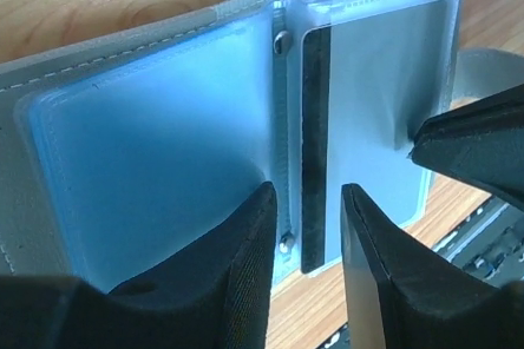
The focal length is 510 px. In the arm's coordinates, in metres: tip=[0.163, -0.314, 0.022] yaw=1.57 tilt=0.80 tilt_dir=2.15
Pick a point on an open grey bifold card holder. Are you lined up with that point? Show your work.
Open grey bifold card holder: at (151, 156)
Where the gripper would land, going straight down: (300, 185)
Error right in the picture ≈ -0.043 m
Error up in the picture ≈ 0.025 m
Picture right, in the arm's axes = (cos(yaw), sin(yaw)) = (cos(1.57), sin(1.57)) = (0.001, 1.000)
Picture up, in the arm's axes = (-sin(yaw), cos(yaw)) = (-1.000, 0.001)
Move = error right × picture right + error up × picture up = -0.043 × (0.001, 1.000) + 0.025 × (-1.000, 0.001) = (-0.025, -0.043) m
Goal = tip + move = (0.163, -0.314) + (-0.025, -0.043) = (0.138, -0.357) m
Distance to move = √((-0.025)² + (-0.043)²) = 0.050 m
Lined up (within 0.02 m)? 0.050 ≥ 0.02, so no
